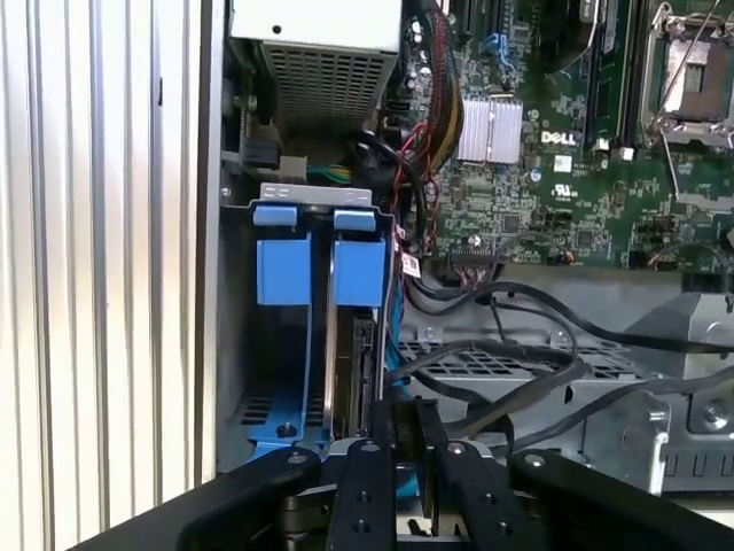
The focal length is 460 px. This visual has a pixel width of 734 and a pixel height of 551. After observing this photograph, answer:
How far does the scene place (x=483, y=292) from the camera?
33.4 cm

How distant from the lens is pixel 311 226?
0.19m

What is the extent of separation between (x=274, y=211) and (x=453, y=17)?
22.7 centimetres

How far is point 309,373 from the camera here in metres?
0.23

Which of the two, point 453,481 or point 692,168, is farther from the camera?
point 692,168

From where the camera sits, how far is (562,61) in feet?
0.91

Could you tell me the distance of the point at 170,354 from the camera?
13.05 inches

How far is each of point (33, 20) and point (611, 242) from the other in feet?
1.44

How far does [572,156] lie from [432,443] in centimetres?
28.8

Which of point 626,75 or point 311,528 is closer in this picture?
point 311,528

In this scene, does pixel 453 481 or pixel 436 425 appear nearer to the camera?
pixel 453 481

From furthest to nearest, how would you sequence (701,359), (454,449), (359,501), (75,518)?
1. (75,518)
2. (701,359)
3. (454,449)
4. (359,501)

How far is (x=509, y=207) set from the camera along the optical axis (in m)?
0.33

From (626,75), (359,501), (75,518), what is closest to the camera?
(359,501)

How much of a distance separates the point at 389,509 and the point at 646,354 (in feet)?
0.92

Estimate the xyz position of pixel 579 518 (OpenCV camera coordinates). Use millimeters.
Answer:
(42, 46, 88)

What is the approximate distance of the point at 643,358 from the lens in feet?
0.98

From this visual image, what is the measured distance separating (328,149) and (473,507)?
269 mm

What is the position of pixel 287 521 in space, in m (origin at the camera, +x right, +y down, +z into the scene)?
(-0.017, 0.052, 0.098)

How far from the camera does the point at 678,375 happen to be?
0.27 m

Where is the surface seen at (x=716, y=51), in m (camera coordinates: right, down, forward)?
(0.261, -0.172, 0.335)

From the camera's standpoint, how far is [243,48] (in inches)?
6.80

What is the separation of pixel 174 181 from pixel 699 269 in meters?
0.40
